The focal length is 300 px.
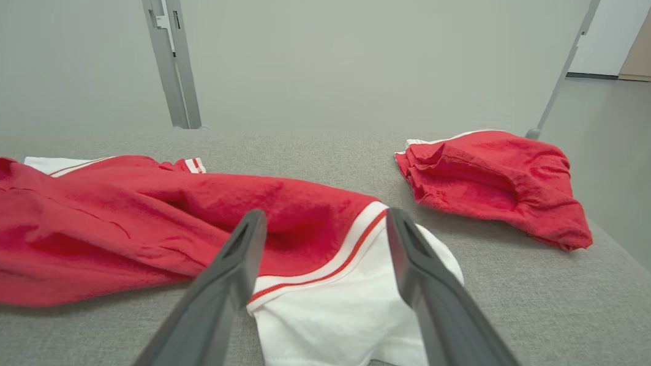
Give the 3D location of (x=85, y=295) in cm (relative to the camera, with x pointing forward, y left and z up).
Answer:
(17.9, 15.1, -7.1)

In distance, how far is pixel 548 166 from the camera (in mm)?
311

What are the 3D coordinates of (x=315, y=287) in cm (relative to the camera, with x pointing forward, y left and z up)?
(17.9, 0.6, -6.3)

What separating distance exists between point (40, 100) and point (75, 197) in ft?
2.432

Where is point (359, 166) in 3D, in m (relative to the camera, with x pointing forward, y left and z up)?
(0.366, -0.041, 0.019)

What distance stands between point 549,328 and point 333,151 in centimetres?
27.9

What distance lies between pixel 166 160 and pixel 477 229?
0.340 metres

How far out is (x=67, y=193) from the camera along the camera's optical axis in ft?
0.703

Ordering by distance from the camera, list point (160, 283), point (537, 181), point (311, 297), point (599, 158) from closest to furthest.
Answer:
point (311, 297) → point (160, 283) → point (537, 181) → point (599, 158)

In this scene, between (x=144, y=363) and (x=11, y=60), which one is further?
(x=11, y=60)

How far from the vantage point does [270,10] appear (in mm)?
663

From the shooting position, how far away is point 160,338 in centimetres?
5.9

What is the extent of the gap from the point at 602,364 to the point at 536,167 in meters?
0.187

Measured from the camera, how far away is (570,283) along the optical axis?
9.57 inches

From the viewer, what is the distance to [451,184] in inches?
10.77

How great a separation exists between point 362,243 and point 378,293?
0.034 m

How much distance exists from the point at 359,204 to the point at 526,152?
236 mm

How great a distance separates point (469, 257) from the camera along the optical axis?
0.255m

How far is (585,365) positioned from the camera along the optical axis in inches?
7.46

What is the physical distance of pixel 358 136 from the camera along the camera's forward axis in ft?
1.487

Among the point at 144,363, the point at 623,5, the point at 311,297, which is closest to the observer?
the point at 144,363

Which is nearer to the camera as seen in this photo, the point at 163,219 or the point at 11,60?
the point at 163,219

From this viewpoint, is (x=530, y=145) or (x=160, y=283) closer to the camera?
(x=160, y=283)
